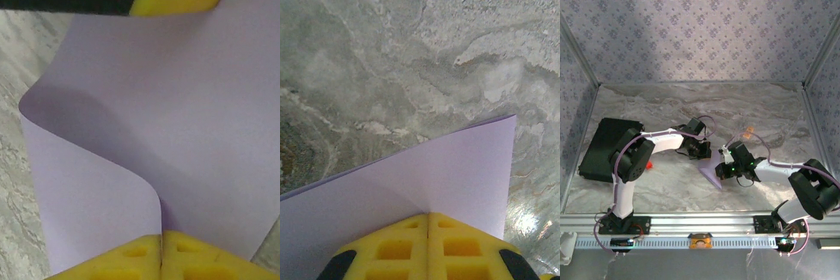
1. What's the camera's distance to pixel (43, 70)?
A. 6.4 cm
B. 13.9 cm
B
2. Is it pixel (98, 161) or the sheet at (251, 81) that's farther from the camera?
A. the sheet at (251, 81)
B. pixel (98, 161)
B
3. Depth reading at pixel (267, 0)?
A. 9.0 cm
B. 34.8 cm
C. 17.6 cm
A
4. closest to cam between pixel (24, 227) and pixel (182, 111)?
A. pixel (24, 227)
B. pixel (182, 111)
B
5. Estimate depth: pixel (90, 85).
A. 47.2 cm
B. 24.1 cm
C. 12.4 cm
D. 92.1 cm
C
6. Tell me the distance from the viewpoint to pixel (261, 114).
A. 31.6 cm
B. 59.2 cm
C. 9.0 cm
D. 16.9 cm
C
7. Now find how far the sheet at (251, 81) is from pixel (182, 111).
2.3 cm.
